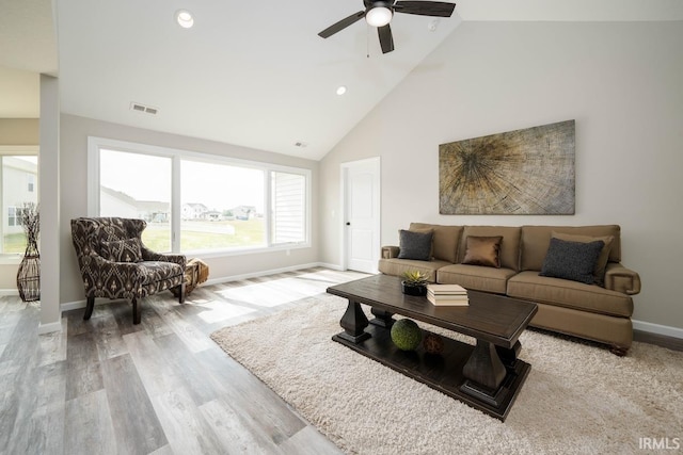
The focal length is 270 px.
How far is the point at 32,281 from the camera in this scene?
11.3ft

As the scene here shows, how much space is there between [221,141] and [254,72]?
4.70 feet

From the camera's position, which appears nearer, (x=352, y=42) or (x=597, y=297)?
(x=597, y=297)

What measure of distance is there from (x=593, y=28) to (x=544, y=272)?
2.66 metres

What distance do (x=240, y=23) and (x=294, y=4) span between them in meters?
0.59

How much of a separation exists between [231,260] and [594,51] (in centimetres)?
545

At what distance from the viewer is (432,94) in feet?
13.6

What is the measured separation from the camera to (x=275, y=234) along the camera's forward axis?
5.37 metres

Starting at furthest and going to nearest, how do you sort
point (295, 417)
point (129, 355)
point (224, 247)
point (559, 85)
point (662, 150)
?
point (224, 247) → point (559, 85) → point (662, 150) → point (129, 355) → point (295, 417)

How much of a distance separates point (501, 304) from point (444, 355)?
56 cm

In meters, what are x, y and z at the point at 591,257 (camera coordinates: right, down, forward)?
(2.28, 0.27, 2.45)

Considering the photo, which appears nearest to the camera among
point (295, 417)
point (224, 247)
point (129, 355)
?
point (295, 417)

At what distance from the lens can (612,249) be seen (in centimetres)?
267

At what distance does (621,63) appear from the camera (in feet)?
8.96

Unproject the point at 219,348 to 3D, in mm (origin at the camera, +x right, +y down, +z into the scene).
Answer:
(-1031, 1027, 2266)

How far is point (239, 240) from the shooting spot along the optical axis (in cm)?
481

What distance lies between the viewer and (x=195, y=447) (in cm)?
131

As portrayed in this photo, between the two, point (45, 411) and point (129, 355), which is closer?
point (45, 411)

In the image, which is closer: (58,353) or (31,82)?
(58,353)

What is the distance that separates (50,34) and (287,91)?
2.37 metres

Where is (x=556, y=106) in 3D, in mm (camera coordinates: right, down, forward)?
(2494, -1411, 3113)

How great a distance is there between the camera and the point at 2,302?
3.36 metres

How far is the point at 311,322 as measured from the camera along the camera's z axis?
2.76 meters
